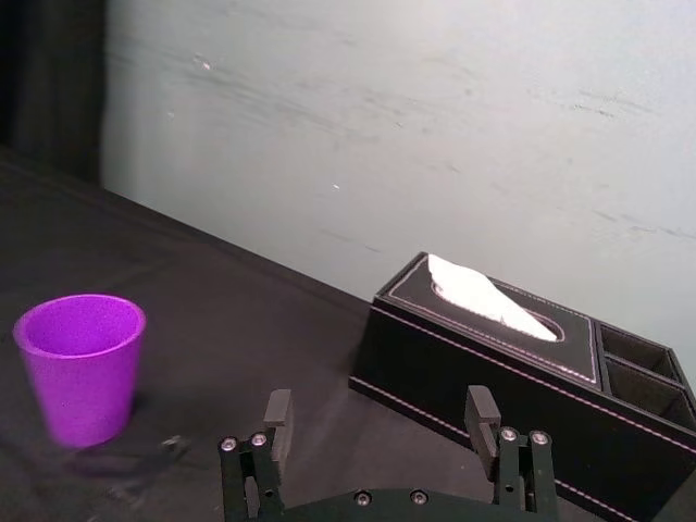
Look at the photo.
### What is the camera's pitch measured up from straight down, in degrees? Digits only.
65

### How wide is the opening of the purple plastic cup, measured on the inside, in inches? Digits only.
2.3

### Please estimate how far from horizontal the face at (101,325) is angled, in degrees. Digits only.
82

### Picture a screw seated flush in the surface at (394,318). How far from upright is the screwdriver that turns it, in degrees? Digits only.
89

